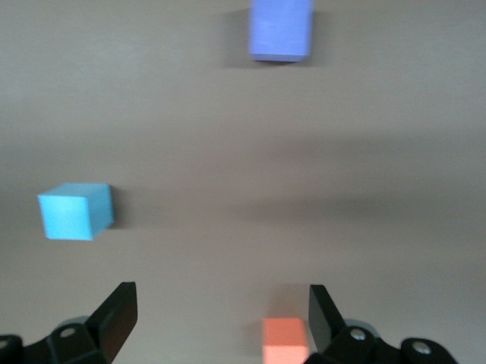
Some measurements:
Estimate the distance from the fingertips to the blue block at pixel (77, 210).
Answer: ~0.290 m
